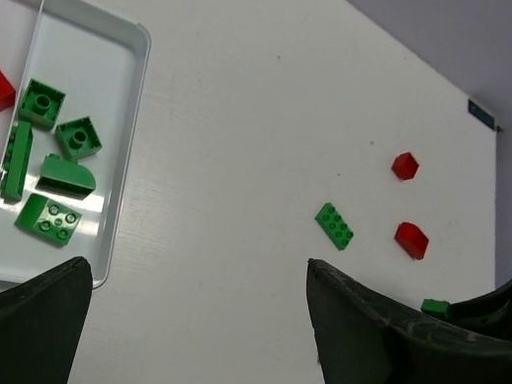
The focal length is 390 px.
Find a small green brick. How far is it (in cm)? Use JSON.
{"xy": [331, 222], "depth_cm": 53.8}
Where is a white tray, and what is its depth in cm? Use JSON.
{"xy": [42, 34], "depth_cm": 37.7}
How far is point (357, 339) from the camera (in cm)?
9.6
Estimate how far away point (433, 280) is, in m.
0.658
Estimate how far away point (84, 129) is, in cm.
37.6
